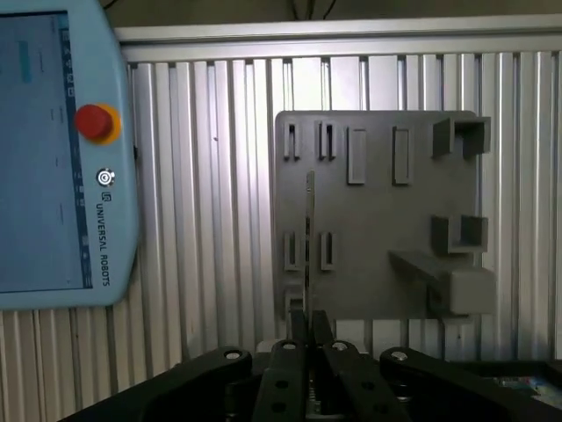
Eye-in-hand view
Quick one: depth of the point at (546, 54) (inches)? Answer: 14.1
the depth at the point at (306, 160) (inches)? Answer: 14.0
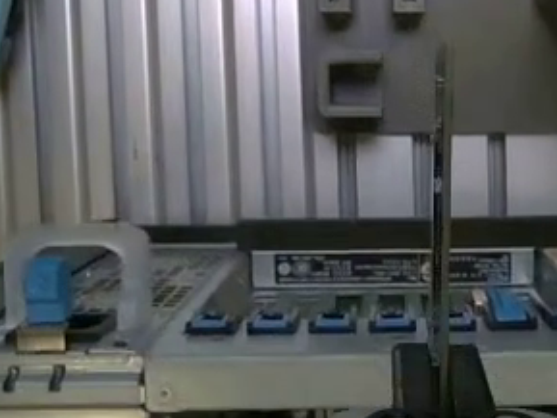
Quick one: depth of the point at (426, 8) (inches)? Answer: 14.7
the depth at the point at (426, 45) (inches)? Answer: 14.8
